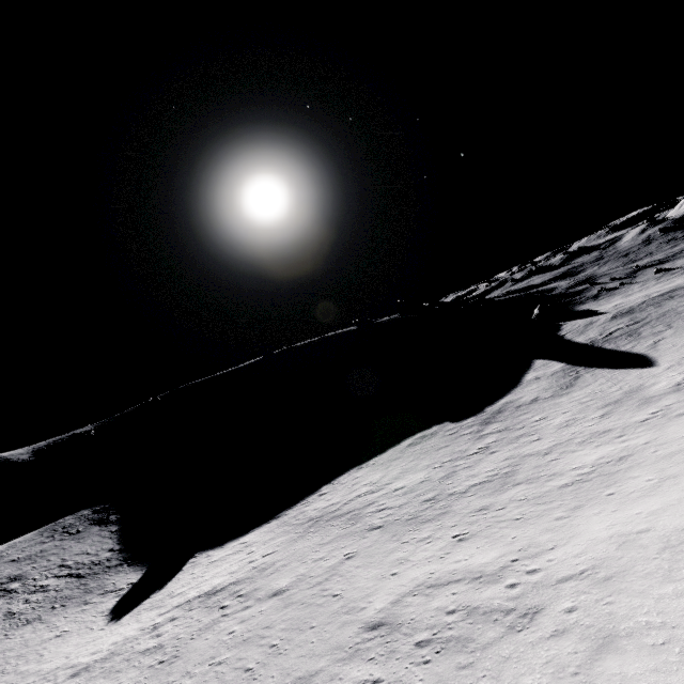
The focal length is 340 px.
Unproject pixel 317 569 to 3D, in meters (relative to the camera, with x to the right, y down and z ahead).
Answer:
(-1.36, 12.86, 19.36)

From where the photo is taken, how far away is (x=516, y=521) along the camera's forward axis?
15820 mm

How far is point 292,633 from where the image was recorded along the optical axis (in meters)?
14.5

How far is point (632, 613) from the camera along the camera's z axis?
8.76 meters

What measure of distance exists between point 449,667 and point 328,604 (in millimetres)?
7173

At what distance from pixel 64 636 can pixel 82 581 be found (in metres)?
10.4

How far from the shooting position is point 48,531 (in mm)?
48531

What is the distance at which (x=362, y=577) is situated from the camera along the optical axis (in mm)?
16484

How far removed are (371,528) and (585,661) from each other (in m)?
14.6

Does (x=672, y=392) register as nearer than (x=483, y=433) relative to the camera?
Yes

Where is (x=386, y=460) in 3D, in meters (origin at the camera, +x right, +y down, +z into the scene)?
(4.63, 12.33, 35.72)

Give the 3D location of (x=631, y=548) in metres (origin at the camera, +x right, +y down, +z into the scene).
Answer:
(9.28, 6.64, 10.98)

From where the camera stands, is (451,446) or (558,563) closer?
(558,563)

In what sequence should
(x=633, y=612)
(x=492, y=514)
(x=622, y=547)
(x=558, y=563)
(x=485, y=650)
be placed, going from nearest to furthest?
(x=633, y=612)
(x=485, y=650)
(x=622, y=547)
(x=558, y=563)
(x=492, y=514)

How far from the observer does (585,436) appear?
22125mm

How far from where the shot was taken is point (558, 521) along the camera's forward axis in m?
14.5

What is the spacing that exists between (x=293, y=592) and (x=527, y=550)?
39.0 ft

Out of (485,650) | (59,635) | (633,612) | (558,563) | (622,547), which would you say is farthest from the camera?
(59,635)

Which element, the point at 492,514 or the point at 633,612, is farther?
the point at 492,514

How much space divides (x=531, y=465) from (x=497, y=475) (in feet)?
6.93

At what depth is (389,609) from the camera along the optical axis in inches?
529

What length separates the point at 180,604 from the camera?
2405 cm

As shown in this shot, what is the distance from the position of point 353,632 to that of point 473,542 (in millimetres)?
6400
